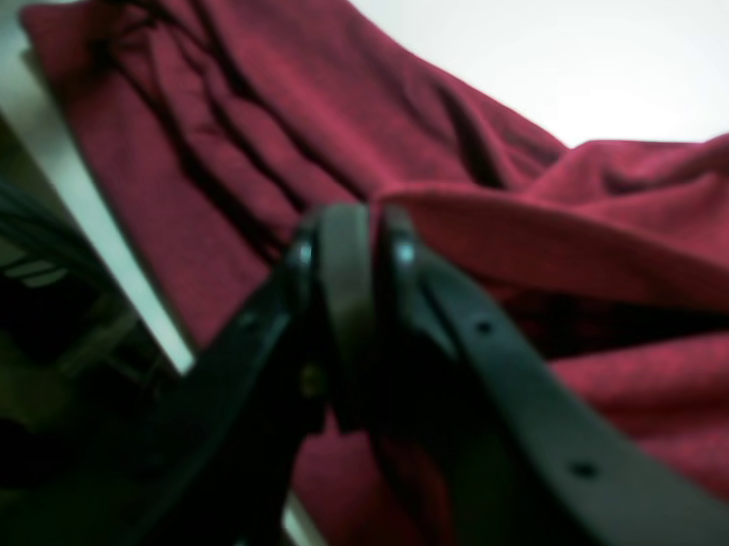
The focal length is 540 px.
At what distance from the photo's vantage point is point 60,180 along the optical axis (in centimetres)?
27.5

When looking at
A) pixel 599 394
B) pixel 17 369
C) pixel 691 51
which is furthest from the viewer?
pixel 17 369

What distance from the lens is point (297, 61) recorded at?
0.270 meters

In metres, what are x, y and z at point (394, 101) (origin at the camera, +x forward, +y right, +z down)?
(0.247, 0.014, -0.078)

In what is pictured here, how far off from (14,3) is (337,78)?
0.762 feet

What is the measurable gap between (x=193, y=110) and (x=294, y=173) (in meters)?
0.074

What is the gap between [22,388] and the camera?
1251 millimetres

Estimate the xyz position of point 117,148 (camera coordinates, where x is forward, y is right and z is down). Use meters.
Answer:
(0.278, -0.126, -0.063)

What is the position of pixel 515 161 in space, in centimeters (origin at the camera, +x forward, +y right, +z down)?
(22.1, 6.2, -4.6)

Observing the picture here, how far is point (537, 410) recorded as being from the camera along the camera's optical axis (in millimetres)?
65

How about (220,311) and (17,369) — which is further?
(17,369)

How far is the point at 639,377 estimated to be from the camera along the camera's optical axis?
15.1cm

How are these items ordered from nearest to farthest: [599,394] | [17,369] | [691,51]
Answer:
[599,394], [691,51], [17,369]

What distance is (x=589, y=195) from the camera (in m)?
0.202

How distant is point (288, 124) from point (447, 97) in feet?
0.242

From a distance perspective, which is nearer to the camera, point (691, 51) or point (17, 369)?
point (691, 51)

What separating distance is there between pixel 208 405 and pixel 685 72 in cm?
23.8

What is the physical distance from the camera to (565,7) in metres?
0.249

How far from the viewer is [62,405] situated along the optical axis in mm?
1212

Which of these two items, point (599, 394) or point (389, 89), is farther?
point (389, 89)

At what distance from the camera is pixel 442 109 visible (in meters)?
0.239

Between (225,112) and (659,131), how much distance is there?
0.639 ft

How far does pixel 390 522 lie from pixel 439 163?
0.467ft
